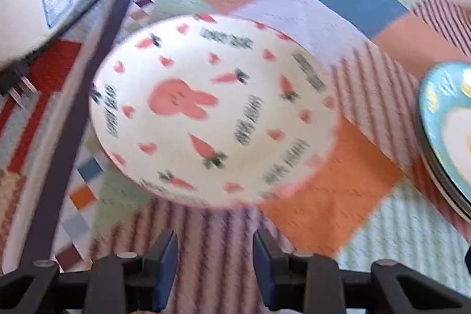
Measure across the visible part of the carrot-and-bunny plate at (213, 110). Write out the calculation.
Actual span ≈ 19.7 cm
Edges: (90, 101), (337, 121)
Span in pixels = √((337 - 90)² + (121 - 101)²) = 248 px
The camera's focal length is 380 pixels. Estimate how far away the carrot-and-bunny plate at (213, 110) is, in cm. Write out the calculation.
Distance = focal length · actual span / span in pixels = 380 · 19.7 / 248 = 30.2 cm
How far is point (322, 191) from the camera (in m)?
0.294
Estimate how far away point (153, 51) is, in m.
0.344
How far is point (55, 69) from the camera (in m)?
0.351
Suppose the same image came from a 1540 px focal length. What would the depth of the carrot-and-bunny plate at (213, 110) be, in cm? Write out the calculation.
Distance = focal length · actual span / span in pixels = 1540 · 19.7 / 248 = 122.3 cm
